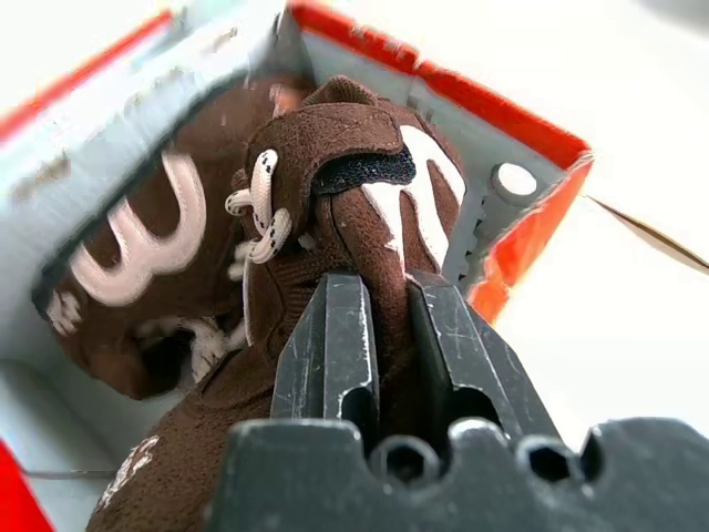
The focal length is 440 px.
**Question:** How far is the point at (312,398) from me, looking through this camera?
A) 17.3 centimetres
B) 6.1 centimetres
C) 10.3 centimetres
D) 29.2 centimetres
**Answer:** B

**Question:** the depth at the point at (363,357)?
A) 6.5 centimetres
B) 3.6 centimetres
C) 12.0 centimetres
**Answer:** A

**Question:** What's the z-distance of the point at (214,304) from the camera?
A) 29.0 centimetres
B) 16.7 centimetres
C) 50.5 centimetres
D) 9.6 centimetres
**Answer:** B

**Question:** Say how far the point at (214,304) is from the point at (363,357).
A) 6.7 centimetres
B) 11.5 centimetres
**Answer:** B

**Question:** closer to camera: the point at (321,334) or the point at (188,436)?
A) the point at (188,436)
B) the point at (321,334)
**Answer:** B

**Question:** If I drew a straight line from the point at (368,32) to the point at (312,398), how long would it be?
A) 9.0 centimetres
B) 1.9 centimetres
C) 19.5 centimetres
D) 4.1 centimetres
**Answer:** C

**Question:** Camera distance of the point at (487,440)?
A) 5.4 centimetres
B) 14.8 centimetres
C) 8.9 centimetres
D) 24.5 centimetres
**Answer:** A

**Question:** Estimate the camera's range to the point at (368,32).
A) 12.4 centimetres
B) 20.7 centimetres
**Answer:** B

